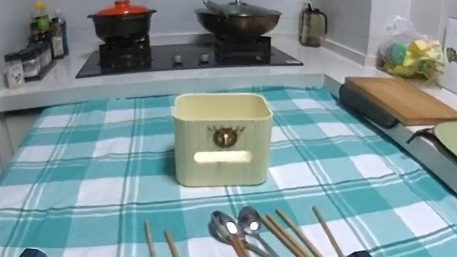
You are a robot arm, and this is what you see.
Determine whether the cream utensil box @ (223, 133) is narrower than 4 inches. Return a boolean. False
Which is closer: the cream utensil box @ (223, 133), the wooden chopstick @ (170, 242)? The wooden chopstick
